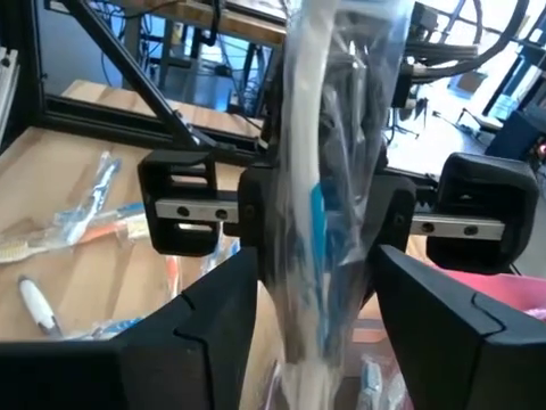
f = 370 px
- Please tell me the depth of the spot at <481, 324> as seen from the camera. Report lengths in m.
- 0.060 meters.
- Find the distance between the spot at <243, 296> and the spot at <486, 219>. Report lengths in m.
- 0.142 meters.
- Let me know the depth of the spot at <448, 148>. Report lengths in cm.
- 314.1 centimeters.
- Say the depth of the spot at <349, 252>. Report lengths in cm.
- 11.9 centimeters.
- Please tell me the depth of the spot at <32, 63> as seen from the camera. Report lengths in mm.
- 483 millimeters.
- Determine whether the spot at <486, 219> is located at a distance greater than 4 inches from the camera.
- Yes.
